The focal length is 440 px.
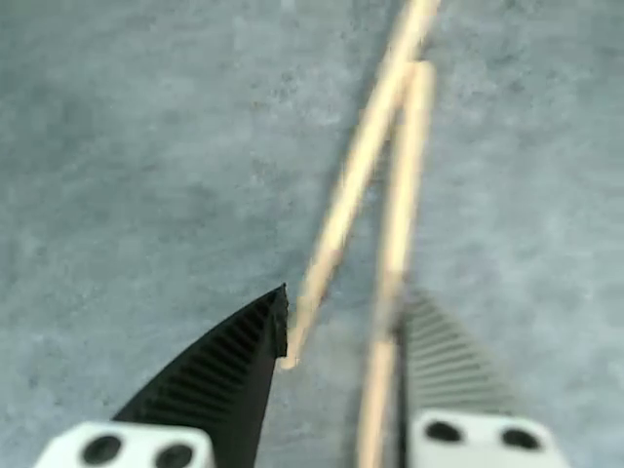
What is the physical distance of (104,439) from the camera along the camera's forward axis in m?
0.075

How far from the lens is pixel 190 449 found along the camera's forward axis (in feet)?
0.241

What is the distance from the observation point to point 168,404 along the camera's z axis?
3.44 inches

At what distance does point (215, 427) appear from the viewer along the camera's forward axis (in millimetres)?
83

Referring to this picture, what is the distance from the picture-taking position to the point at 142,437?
0.075 metres

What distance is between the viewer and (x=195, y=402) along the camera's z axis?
0.089 metres

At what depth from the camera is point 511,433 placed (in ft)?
0.249
